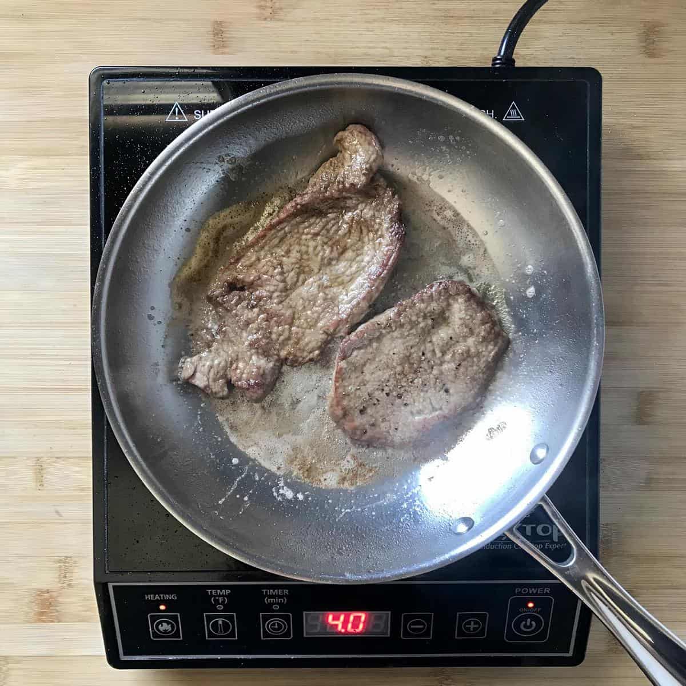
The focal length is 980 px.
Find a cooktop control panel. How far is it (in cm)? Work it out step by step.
Position in the image: (342, 618)
Edges: (116, 622), (575, 622)
Span in the image = 575 - 116 = 459 px
Real span ≈ 25.6 cm
Distance from the camera = focal length × real span / span in the image = 980 × 25.6 / 459 = 54.7 cm
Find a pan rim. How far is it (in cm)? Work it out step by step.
Position in the image: (273, 95)
Edges: (102, 256), (599, 363)
Span in the image = √((599 - 102)² + (363 - 256)²) = 508 px
Real span ≈ 26.6 cm
Distance from the camera = focal length × real span / span in the image = 980 × 26.6 / 508 = 51.3 cm
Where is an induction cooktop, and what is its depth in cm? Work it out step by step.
Position in the image: (291, 614)
Edges: (324, 664), (349, 71)
Span in the image = √((349 - 324)² + (664 - 71)²) = 594 px
Real span ≈ 32.7 cm
Distance from the camera = focal length × real span / span in the image = 980 × 32.7 / 594 = 53.9 cm
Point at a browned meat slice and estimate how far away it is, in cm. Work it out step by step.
Position in the image: (302, 273)
Edges: (212, 394), (381, 150)
Span in the image = √((381 - 212)² + (394 - 150)²) = 297 px
Real span ≈ 17.1 cm
Distance from the camera = focal length × real span / span in the image = 980 × 17.1 / 297 = 56.4 cm
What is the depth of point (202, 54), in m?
0.57
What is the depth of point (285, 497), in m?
0.56
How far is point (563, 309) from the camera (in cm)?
53.9
